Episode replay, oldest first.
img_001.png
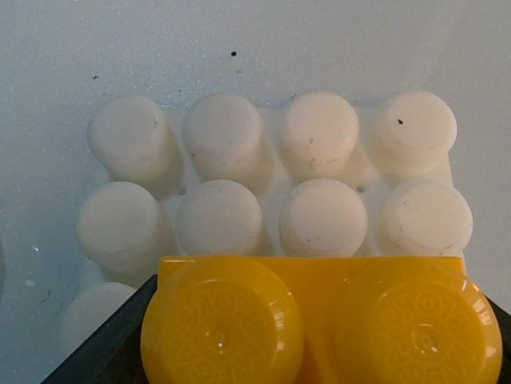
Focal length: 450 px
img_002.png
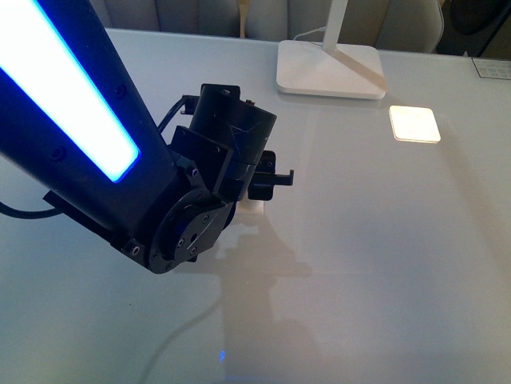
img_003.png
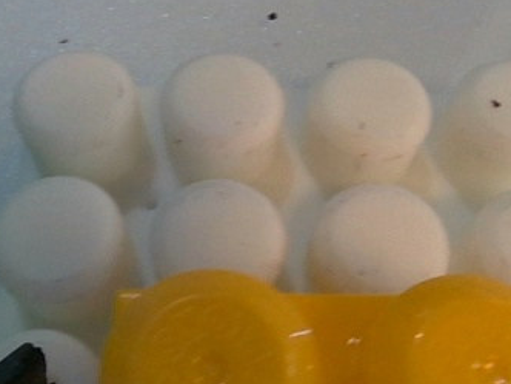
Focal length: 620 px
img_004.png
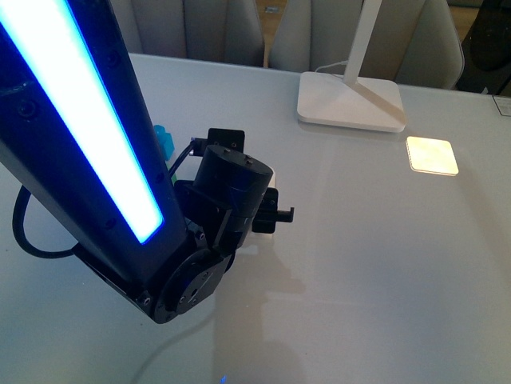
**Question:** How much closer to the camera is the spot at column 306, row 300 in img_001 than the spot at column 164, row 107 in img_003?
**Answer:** 4.8 cm.

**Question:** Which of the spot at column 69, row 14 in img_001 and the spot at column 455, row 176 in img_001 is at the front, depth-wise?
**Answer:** The spot at column 455, row 176 in img_001.

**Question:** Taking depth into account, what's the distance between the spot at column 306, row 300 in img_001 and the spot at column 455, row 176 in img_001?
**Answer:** About 10.7 cm.

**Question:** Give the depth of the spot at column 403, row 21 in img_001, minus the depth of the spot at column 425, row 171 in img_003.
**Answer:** 4.2 cm.

